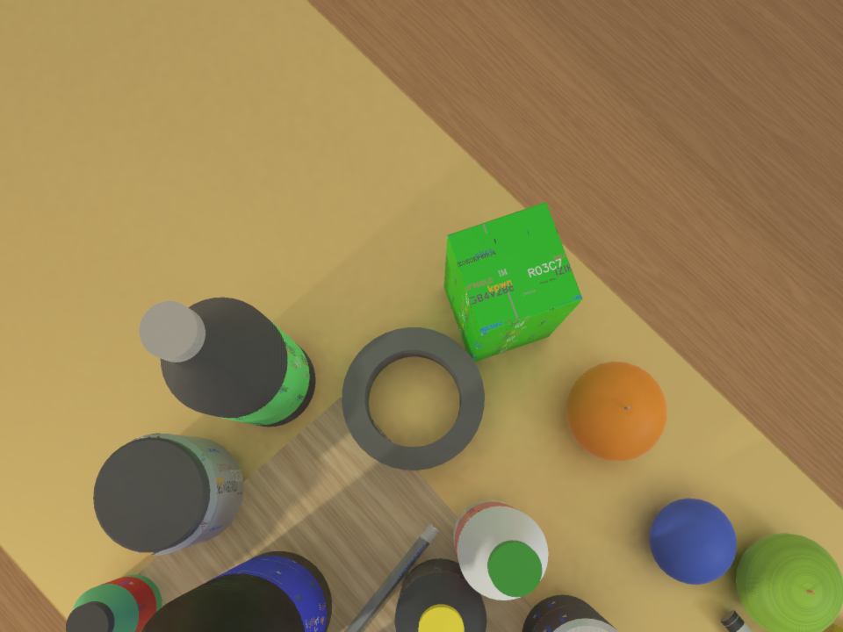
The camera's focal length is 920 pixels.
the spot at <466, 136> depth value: 1.485 m
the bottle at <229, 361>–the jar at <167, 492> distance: 0.152 m
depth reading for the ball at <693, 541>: 0.681 m
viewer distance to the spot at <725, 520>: 0.695 m
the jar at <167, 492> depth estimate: 0.637 m
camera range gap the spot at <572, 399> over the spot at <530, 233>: 0.115 m
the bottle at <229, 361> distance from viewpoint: 0.539 m
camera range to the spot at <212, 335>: 0.506 m
